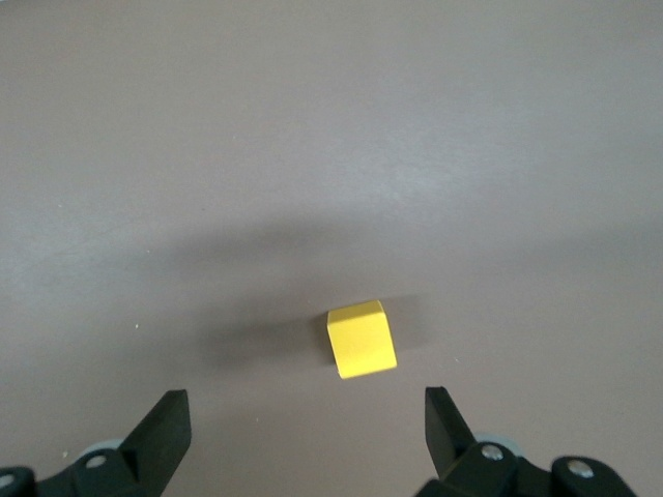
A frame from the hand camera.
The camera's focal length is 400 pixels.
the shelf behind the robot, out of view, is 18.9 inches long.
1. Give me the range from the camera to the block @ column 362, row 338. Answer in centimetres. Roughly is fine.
~34 centimetres
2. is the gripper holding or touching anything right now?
no, nothing
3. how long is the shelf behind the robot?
the shelf is 18.9 inches long.
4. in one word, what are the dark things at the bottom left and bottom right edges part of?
gripper
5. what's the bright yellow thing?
it's a small yellow block.
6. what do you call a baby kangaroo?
a joey
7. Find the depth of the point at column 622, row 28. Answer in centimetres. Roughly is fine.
~35 centimetres
